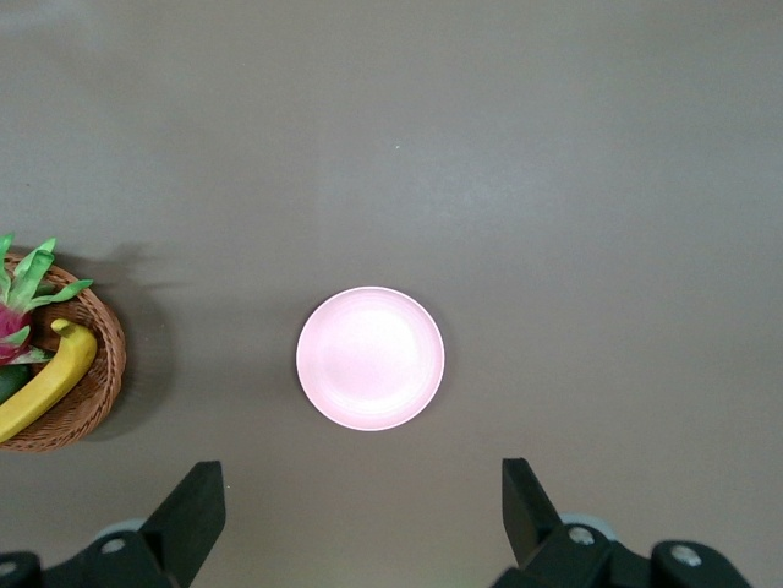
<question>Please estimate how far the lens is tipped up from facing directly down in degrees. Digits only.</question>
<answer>7</answer>
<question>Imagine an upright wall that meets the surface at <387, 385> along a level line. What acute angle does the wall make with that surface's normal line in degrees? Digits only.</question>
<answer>1</answer>
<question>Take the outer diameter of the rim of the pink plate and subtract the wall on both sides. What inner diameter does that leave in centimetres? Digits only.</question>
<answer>18</answer>
